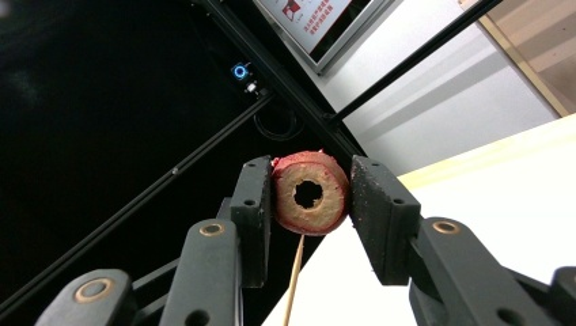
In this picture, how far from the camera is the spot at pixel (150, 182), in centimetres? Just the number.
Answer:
114.1
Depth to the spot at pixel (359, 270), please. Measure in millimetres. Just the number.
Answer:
398
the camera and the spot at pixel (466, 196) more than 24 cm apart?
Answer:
Yes.
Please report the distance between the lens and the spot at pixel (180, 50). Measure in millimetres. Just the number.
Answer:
1295
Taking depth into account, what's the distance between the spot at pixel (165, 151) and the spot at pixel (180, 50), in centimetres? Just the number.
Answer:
46.0
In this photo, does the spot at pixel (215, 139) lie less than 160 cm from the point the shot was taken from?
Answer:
Yes.
